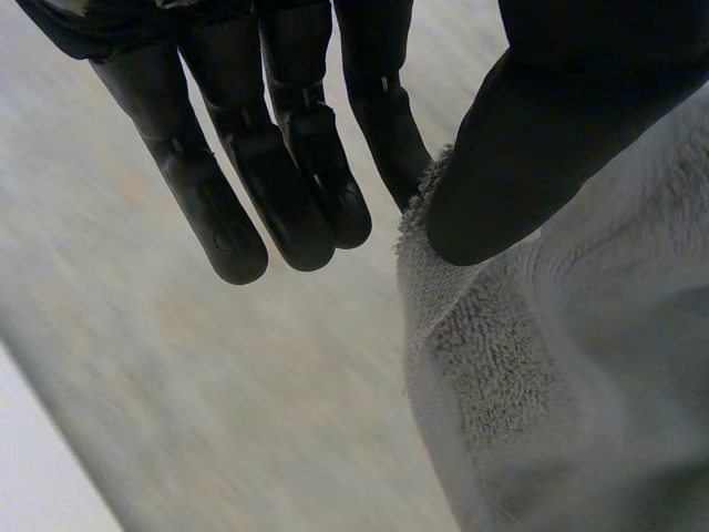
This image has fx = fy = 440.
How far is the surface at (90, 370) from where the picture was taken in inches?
19.9 inches
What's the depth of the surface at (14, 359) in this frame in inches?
19.9 inches
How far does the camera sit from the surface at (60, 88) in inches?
21.8 inches
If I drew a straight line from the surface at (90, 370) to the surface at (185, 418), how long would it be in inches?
5.0 inches
